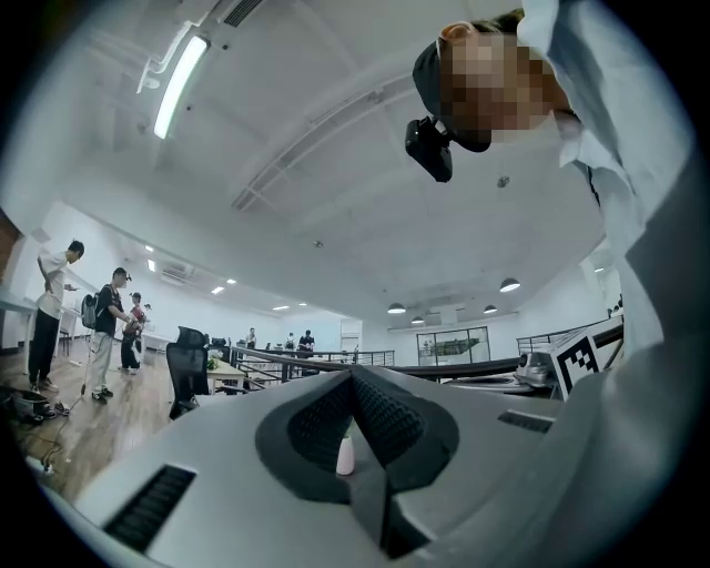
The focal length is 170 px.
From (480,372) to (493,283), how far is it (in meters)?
5.961

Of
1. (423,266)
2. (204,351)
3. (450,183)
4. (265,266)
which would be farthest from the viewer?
(423,266)

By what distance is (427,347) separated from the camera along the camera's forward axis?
5.825 metres

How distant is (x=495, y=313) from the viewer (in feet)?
17.105

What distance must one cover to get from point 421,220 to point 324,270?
2.706 m

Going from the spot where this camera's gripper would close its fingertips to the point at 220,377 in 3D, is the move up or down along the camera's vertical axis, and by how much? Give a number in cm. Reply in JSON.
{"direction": "down", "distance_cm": 94.3}

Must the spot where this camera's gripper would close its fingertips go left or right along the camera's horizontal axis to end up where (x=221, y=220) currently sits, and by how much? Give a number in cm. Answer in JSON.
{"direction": "left", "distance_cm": 237.1}

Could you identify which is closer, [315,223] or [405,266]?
[315,223]

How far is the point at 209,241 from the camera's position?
2.253m

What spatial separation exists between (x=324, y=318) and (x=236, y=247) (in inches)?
160.94

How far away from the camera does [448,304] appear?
585.1 centimetres

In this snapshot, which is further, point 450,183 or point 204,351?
point 450,183

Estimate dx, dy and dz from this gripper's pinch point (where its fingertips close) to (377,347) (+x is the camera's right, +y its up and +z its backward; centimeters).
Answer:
(89.0, -248.7, -634.3)

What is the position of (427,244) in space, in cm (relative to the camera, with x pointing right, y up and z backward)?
(182.5, 100.9, -398.7)

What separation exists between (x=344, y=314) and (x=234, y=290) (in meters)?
3.813

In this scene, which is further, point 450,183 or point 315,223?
point 315,223

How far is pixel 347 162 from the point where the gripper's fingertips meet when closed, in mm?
2802

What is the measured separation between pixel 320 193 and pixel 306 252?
1.621 metres

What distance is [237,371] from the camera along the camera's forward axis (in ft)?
5.638

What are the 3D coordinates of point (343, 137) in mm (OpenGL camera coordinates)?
(-159, 1967, -1809)

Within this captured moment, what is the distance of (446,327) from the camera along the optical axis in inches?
227.79

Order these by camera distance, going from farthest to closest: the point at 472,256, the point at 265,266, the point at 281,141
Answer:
the point at 472,256
the point at 265,266
the point at 281,141

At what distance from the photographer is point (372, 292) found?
6.508 m

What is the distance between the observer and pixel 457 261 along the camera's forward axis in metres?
4.407

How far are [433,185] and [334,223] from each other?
81.62 inches

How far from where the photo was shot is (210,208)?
221.0 cm

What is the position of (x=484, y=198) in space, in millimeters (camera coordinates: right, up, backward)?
(2463, 1657, -2538)
